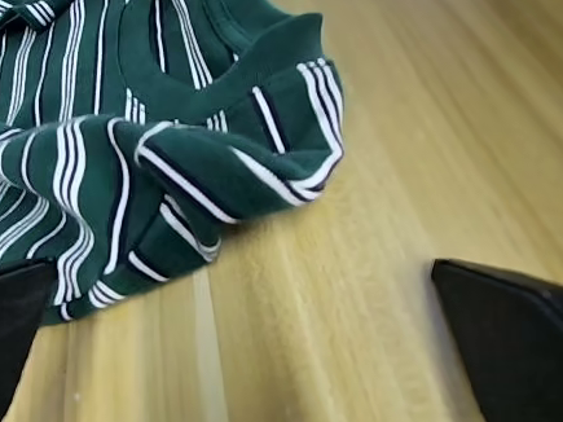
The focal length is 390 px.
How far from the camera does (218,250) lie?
0.116 metres

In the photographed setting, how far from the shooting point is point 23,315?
7.7 cm

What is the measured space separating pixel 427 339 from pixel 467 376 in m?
0.010

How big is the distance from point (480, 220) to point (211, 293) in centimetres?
7.4

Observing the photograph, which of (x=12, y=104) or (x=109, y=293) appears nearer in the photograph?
(x=109, y=293)

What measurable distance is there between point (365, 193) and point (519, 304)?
0.052 metres

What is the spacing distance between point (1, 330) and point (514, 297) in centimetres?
9.3

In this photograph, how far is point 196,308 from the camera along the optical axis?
0.366 feet

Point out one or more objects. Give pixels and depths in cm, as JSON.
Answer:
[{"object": "T-shirt", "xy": [65, 133], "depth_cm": 12.0}]

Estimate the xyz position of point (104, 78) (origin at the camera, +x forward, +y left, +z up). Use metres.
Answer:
(0.166, 0.077, 0.058)

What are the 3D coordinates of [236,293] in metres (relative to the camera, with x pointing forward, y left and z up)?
(0.111, 0.013, -0.024)

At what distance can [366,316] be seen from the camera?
101 millimetres

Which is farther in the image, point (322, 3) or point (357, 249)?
point (322, 3)

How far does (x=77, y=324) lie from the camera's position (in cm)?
11.9

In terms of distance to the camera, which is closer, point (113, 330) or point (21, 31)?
point (113, 330)

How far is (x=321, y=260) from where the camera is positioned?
0.109m

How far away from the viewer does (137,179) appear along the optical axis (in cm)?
11.7

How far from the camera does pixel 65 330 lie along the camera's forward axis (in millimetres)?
119
